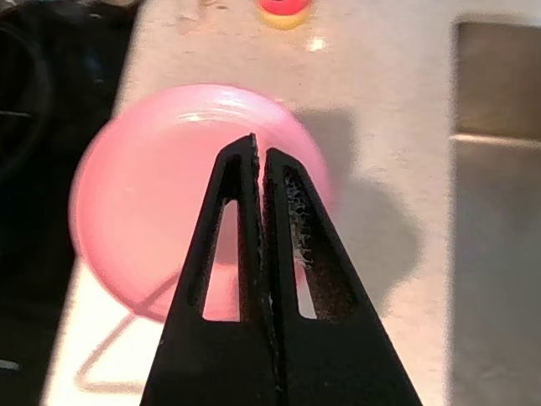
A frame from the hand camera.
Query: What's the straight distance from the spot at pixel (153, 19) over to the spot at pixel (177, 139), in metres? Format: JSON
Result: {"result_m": 0.131}
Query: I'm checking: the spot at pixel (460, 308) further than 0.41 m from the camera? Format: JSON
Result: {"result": true}
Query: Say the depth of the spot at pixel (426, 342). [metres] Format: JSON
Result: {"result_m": 0.417}
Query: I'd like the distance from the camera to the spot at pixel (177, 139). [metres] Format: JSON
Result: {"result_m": 0.459}
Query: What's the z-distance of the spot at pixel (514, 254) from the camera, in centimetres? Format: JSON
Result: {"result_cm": 65.8}
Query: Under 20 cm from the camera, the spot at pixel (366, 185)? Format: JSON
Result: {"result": false}
